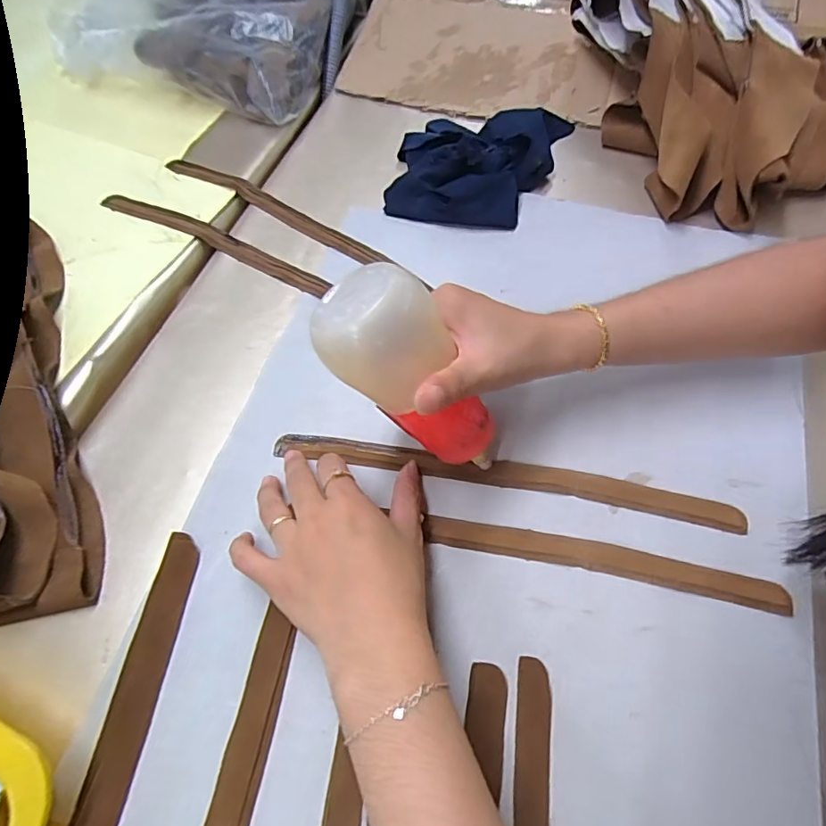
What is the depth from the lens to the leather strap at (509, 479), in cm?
36.0
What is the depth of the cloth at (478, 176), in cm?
49.6
